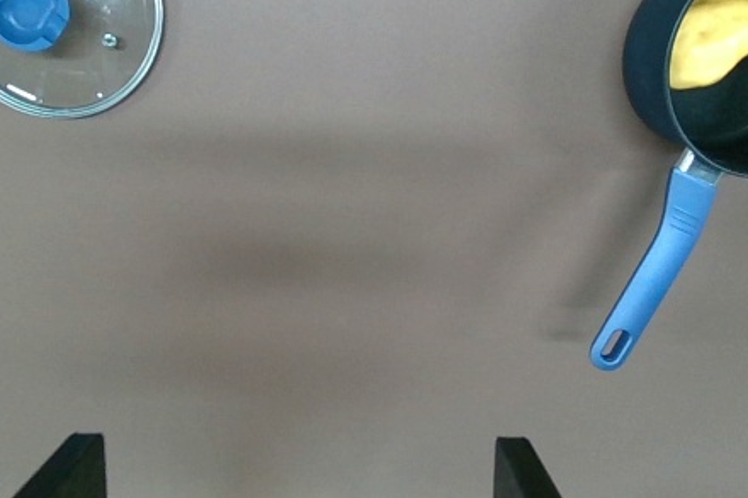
Determine if the blue knob seen at (24, 5) is positioned left of the end effector.
Yes
0.2 metres forward along the gripper axis — would that still leave it short of the blue knob seen at (24, 5)?
Yes
